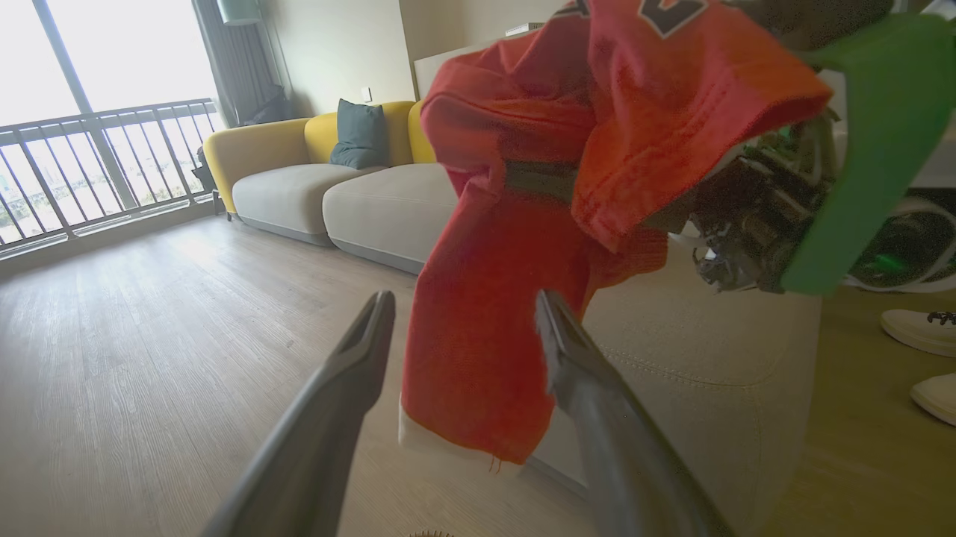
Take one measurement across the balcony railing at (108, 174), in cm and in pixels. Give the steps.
Real size ≈ 73.3 cm
Opposite edges: (99, 113), (115, 218)
Size in the image = √((115 − 99)² + (218 − 113)²) = 106 px
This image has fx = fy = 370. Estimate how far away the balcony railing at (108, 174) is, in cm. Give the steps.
Depth = focal length × real size ÷ size in the image = 370 × 73.3 ÷ 106 = 255.9 cm
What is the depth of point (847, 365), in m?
0.782
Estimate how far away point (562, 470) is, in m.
0.531
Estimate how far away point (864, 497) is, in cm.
53.4
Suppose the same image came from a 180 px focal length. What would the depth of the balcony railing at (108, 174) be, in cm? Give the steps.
Depth = focal length × real size ÷ size in the image = 180 × 73.3 ÷ 106 = 124.5 cm
